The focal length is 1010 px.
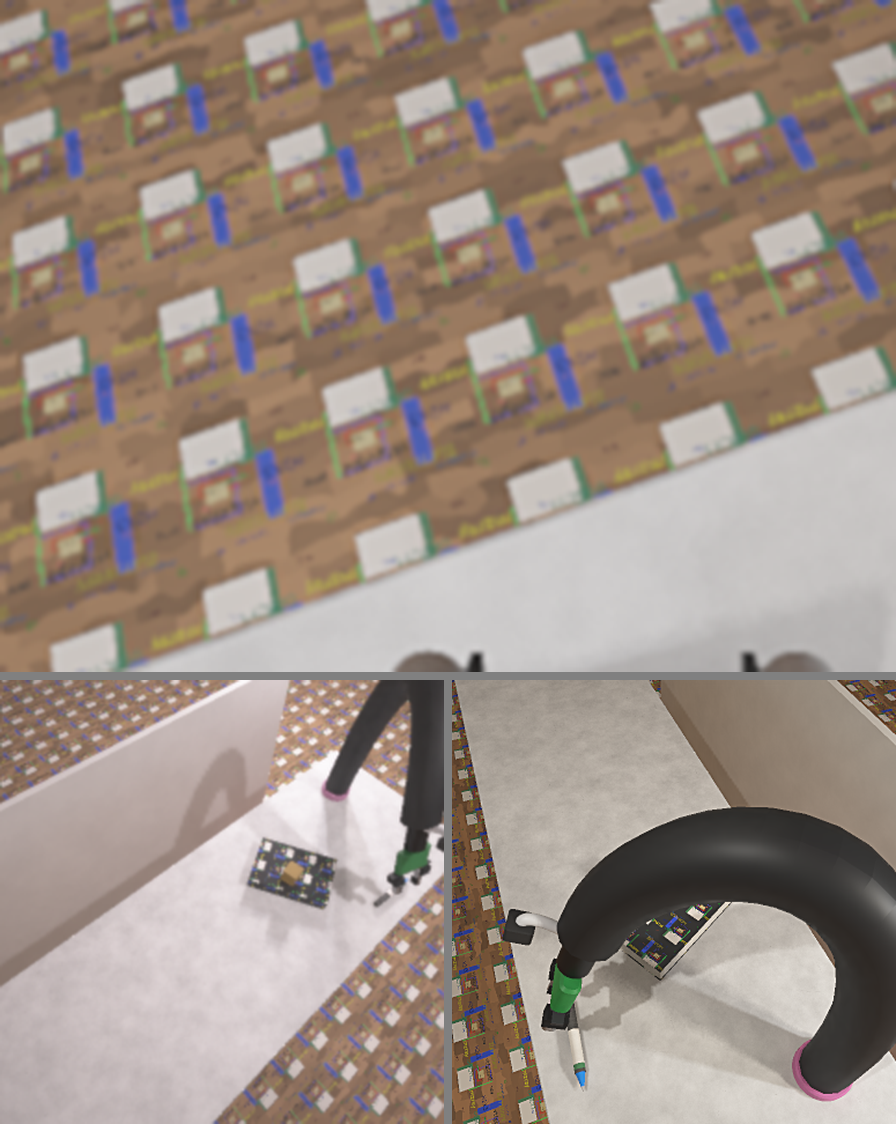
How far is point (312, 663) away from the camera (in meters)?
0.28

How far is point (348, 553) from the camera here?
100.8cm

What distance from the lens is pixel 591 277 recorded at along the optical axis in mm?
1030

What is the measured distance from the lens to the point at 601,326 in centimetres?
101.1

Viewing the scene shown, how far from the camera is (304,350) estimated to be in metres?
1.09
